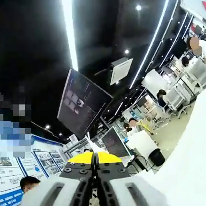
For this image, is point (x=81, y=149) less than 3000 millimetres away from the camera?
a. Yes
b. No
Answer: b
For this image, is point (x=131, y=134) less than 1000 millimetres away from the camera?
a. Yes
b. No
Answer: b
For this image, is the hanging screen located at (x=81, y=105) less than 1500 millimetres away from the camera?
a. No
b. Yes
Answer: b
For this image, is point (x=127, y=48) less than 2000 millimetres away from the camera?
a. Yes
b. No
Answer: b
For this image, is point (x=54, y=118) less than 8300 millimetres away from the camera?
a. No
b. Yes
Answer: b
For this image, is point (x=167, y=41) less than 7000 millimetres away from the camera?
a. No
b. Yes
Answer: b
